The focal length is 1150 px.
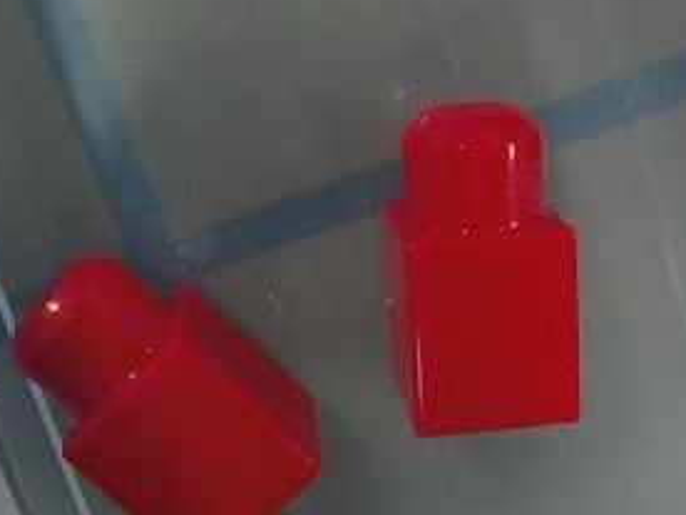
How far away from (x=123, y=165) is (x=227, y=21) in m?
0.035

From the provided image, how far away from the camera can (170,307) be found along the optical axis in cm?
21.8

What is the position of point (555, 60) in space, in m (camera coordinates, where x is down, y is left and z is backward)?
(-0.040, -0.043, -0.230)

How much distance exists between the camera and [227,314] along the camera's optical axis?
0.237m

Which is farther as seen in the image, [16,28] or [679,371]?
[679,371]

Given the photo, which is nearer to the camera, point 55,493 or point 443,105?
point 443,105

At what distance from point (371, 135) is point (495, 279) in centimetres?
4.4

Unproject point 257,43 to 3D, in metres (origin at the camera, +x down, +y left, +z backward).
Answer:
(-0.042, 0.017, -0.223)

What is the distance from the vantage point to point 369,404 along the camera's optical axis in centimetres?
24.7

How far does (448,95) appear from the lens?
230mm

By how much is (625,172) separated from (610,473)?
0.220 feet

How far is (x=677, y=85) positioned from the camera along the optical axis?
0.234m

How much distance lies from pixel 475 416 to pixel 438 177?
4.4 cm

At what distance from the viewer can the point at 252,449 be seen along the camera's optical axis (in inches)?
8.21

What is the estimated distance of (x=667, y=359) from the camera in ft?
0.823

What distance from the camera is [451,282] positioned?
0.204 meters

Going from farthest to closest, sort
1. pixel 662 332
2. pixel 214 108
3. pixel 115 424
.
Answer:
1. pixel 662 332
2. pixel 214 108
3. pixel 115 424

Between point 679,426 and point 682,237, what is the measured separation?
43 mm

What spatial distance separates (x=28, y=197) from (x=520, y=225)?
0.096 meters

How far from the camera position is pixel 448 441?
0.823 ft

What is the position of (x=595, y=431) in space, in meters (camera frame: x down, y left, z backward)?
(0.037, -0.054, -0.254)

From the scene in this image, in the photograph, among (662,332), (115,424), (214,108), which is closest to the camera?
(115,424)

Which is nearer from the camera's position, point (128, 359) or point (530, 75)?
point (128, 359)
